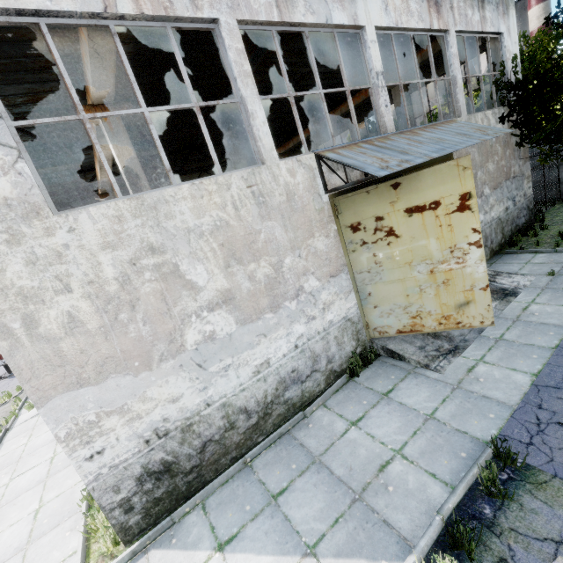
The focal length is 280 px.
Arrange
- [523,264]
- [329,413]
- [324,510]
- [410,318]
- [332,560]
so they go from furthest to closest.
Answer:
[523,264], [410,318], [329,413], [324,510], [332,560]

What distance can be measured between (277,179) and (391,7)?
619 centimetres

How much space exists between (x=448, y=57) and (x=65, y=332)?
13.0 meters

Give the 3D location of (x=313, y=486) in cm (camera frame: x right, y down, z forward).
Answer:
(54, 344, 472)

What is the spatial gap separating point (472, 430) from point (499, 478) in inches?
32.9

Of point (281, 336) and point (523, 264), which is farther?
point (523, 264)

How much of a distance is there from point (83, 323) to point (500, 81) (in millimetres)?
15604

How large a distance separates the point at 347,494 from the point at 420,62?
15267 mm

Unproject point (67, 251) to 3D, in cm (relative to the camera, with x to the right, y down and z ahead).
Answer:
(-317, -45, 417)

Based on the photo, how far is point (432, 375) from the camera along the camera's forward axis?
6258mm

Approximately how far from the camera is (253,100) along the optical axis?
221 inches

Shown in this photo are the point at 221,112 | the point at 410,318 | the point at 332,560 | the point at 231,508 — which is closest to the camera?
the point at 332,560

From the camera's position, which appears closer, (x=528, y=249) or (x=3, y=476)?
(x=3, y=476)

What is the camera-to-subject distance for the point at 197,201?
5125 mm

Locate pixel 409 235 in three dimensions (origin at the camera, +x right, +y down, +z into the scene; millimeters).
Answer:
(2934, -1059, 6453)

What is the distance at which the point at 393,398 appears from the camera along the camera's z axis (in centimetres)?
597

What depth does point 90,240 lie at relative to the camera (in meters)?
4.31

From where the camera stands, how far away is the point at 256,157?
5.88 metres

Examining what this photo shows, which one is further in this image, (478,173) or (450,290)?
(478,173)

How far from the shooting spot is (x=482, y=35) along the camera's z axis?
10375 mm

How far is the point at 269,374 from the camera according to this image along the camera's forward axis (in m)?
6.09

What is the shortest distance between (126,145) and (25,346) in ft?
18.2

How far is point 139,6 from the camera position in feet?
14.8
